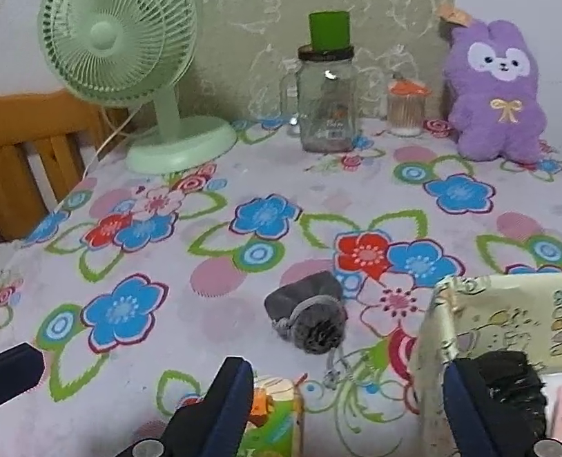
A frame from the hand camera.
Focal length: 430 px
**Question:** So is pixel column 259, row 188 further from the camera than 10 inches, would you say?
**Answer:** yes

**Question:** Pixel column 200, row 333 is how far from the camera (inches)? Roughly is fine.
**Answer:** roughly 13 inches

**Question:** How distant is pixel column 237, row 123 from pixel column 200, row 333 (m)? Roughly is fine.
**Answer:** roughly 0.44 meters

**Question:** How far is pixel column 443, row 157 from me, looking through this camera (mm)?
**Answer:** roughly 527 millimeters

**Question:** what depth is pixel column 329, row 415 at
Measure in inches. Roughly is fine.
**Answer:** roughly 10 inches

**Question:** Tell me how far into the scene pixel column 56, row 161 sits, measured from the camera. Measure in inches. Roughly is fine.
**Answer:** roughly 31 inches

